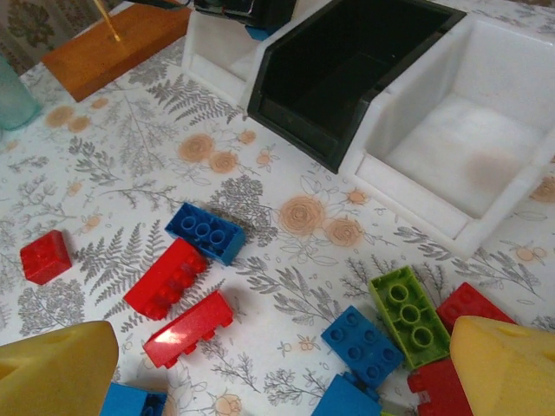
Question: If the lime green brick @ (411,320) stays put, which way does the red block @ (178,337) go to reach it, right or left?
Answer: Right

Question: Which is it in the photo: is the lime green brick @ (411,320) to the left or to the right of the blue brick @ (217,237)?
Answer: Right

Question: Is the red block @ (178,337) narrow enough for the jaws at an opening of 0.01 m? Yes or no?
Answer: No

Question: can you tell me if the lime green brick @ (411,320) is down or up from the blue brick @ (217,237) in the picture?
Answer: Down

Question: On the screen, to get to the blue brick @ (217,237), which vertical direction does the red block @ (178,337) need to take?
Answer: Up

